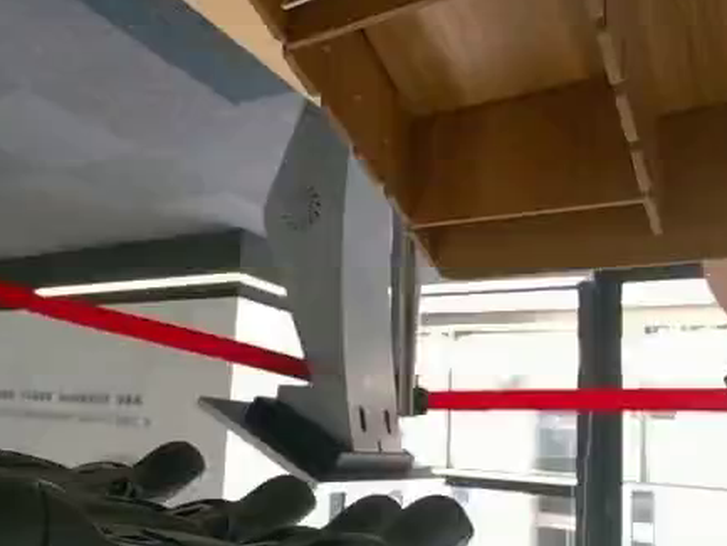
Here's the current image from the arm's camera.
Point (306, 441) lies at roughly 126 centimetres from the camera.
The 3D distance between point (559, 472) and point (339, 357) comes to 258 centimetres.
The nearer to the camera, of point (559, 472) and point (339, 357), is point (339, 357).
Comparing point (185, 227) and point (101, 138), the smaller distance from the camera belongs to point (101, 138).
